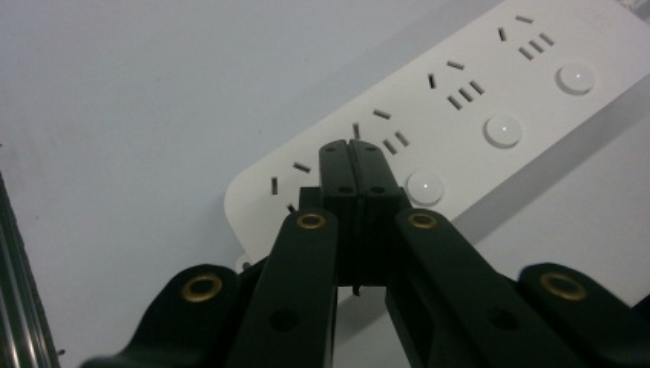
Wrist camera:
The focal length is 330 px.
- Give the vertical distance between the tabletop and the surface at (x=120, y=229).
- 0.0 cm
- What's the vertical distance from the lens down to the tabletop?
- 15.8 cm
